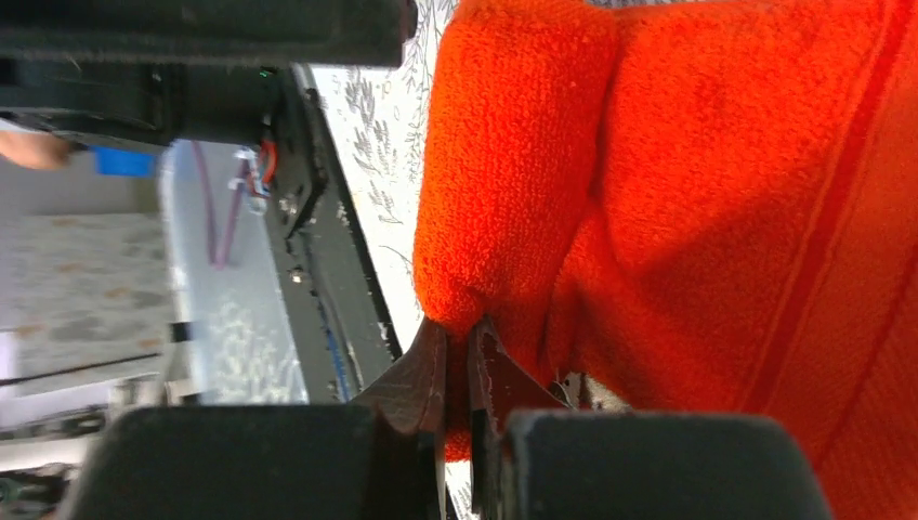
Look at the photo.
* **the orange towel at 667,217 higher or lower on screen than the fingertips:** Higher.
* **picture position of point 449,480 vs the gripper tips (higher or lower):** Lower.
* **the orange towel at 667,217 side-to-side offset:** Right: 5 centimeters.
